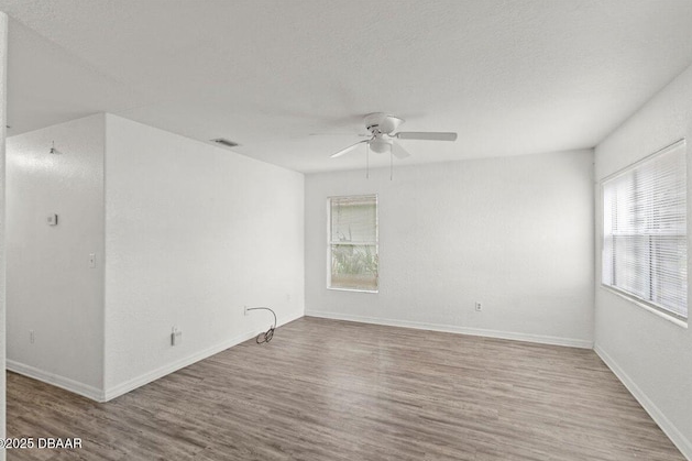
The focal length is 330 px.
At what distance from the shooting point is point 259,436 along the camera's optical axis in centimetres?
232

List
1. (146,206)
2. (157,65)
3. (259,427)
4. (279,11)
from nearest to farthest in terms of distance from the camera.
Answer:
(279,11) → (157,65) → (259,427) → (146,206)

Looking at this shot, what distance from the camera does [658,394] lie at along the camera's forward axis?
2.48 m

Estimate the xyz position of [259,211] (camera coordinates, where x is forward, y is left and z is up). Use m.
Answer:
(4.76, 1.24, 0.27)

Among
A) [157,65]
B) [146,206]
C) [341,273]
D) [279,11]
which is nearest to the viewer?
[279,11]

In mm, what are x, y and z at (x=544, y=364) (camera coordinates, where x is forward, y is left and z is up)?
(3621, -2140, -1450)

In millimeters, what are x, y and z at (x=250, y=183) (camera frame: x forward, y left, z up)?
(4582, 1316, 651)

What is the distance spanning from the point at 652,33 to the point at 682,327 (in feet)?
5.94

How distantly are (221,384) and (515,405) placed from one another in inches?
102

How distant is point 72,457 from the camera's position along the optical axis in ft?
6.96

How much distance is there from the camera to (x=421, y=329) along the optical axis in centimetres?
498

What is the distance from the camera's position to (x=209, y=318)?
3.89m

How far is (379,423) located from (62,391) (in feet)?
9.20

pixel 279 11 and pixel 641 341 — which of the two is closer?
pixel 279 11

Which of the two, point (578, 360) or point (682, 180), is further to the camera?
point (578, 360)

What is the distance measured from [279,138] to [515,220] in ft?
10.7

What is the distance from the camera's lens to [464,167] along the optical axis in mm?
4780

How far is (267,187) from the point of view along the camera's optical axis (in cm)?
494

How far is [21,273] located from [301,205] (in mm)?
3612

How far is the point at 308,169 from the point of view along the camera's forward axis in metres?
5.46

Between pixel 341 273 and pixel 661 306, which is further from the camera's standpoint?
pixel 341 273

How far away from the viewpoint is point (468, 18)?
1610 millimetres

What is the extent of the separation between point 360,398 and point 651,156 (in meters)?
3.06
